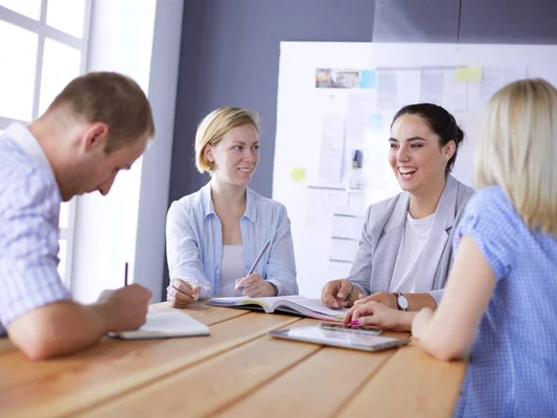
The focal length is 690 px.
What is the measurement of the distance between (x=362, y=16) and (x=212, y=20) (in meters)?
0.92

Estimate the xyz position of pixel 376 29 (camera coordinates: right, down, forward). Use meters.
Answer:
(0.53, -0.97, 3.76)

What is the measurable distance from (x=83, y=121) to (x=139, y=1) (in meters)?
2.85

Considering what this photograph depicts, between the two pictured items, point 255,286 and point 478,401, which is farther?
point 255,286

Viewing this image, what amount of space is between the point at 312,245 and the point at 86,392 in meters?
3.05

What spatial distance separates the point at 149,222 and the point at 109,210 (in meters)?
0.26

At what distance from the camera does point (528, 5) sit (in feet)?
11.8

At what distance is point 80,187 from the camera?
134 centimetres

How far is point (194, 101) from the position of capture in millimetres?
4220

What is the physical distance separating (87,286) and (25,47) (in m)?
1.32

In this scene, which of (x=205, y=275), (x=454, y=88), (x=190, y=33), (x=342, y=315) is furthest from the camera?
(x=190, y=33)

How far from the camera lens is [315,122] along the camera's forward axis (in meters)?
3.95

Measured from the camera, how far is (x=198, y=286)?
1.87 m

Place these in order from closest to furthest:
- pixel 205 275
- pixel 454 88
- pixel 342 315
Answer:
pixel 342 315, pixel 205 275, pixel 454 88

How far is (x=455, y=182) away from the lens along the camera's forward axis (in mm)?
2388

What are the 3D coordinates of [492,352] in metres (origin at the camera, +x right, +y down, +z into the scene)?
(0.41, 0.28, 1.33)

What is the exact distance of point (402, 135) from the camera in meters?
2.48

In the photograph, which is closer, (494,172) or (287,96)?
(494,172)

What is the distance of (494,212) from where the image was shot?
1.29 meters

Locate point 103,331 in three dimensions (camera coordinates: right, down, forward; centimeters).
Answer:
(-30, 21, 121)

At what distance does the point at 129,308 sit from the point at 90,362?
0.24 meters

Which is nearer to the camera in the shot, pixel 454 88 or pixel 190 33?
pixel 454 88

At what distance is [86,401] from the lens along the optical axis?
85cm
